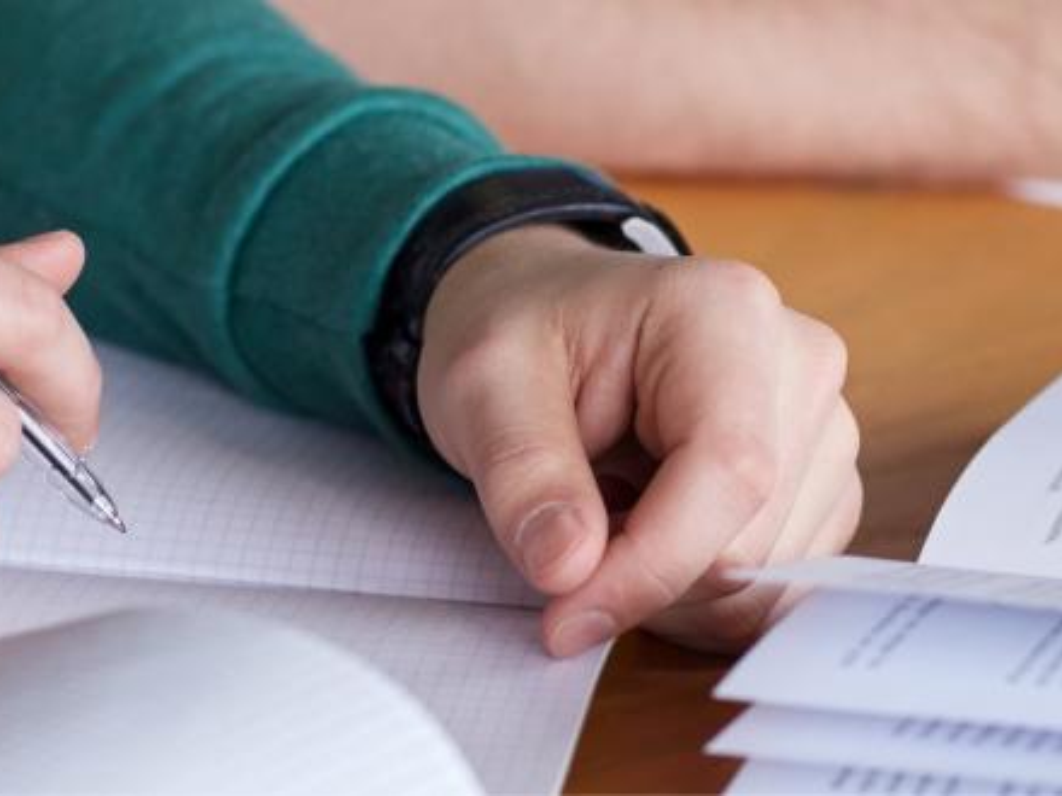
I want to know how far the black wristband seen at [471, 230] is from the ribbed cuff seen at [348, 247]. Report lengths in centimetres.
3.1
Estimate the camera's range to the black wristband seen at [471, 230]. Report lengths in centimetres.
93.1
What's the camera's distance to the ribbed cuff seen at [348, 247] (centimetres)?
94.7
